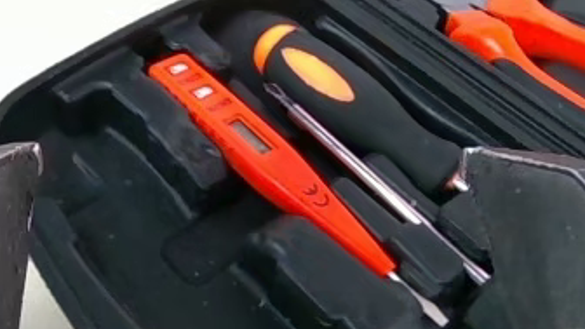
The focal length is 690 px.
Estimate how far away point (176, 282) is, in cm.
20.1
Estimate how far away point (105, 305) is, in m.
0.180
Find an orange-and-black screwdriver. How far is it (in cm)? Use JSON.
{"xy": [350, 105], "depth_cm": 22.5}
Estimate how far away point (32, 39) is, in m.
0.278
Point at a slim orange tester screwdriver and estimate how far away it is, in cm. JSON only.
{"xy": [246, 147], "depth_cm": 21.6}
